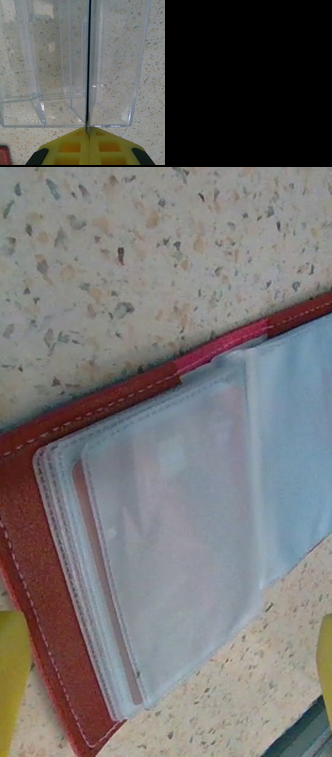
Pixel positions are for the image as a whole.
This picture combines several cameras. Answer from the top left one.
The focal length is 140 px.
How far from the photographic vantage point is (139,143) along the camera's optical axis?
205 mm

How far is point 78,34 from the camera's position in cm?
13.3

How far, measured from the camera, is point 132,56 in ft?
0.498

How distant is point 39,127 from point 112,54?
0.121 meters

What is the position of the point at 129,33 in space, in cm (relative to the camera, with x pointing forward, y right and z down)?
(14.1, 5.0, -5.3)

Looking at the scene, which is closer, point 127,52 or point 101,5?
point 101,5

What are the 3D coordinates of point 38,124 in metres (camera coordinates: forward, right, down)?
(0.162, -0.052, 0.050)

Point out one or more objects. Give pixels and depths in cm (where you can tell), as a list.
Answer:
- box (118, 68): 15.4 cm
- card (88, 69)

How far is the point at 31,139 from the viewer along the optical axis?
0.550 ft

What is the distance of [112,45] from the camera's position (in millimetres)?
143

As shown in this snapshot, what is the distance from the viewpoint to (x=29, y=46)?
0.130 metres

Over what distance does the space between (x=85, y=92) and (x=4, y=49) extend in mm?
91

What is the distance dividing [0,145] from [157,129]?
21.7 cm

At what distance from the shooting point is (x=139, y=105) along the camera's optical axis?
17.8 centimetres

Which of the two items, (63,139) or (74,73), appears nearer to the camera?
(63,139)

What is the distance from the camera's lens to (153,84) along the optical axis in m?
0.170

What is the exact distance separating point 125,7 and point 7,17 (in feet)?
0.363

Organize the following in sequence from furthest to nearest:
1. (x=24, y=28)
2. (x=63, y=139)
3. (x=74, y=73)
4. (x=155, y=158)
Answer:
(x=155, y=158), (x=74, y=73), (x=24, y=28), (x=63, y=139)
